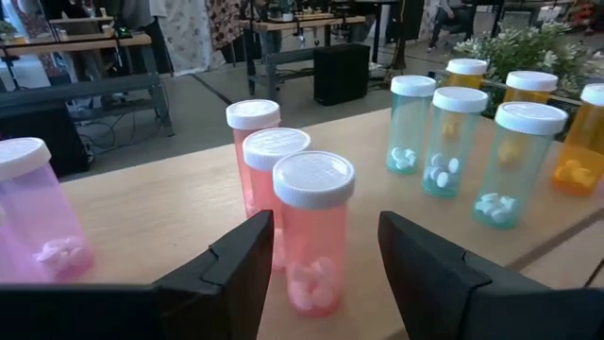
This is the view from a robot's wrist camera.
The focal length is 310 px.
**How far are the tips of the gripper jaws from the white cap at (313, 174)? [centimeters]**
2.3 centimeters

